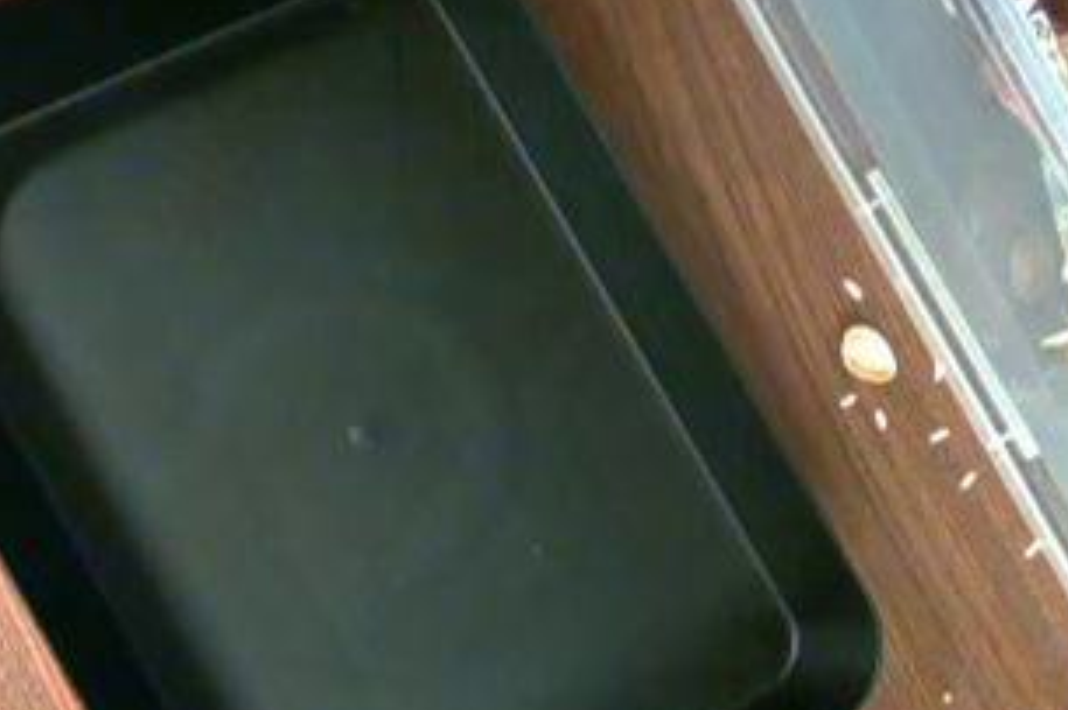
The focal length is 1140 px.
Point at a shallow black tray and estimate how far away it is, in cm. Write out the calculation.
Location: (435, 578)
Endpoints: (24, 589), (646, 231)
Size in pixels = sqrt((646 - 24)**2 + (589 - 231)**2) = 718 px
Physical size ~ 19.5 cm
Depth = focal length * physical size / size in pixels = 1140 * 19.5 / 718 = 31.0 cm
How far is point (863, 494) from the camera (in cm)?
35.9
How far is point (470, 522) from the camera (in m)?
0.33
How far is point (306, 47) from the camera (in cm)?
34.0
